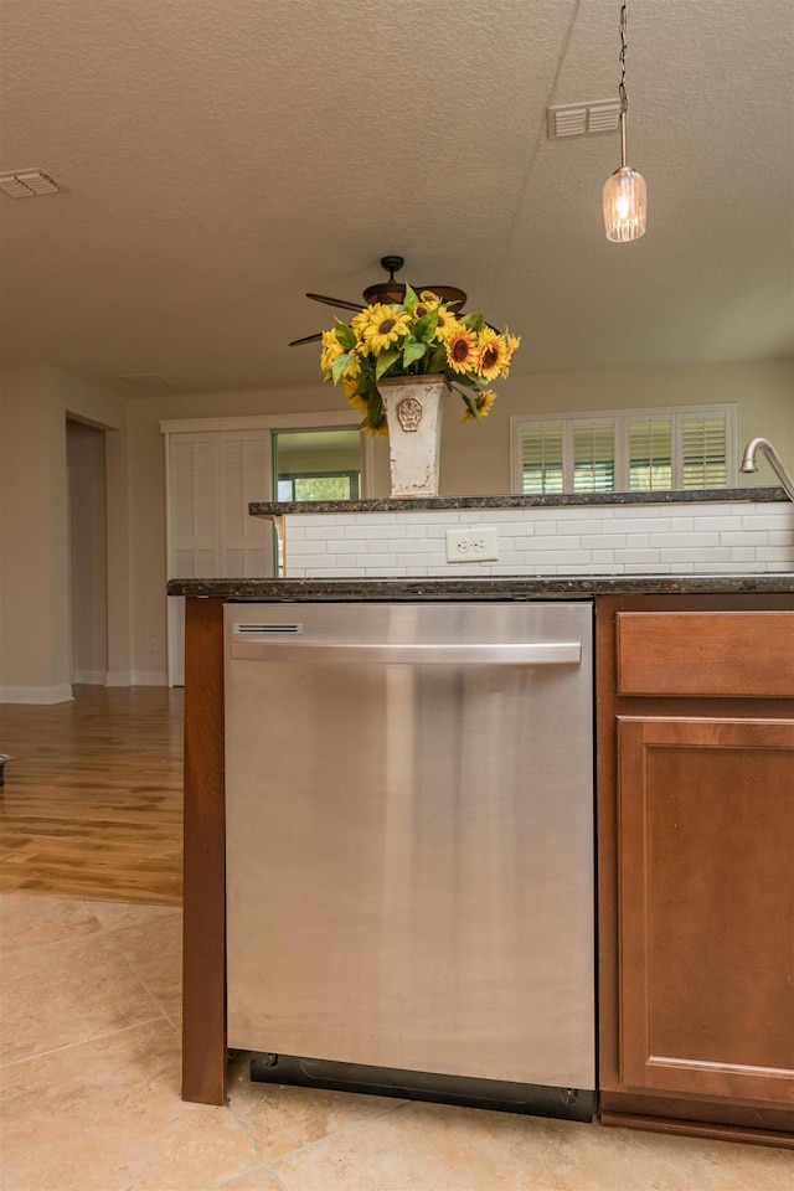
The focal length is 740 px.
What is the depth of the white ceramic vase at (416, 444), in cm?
170.9
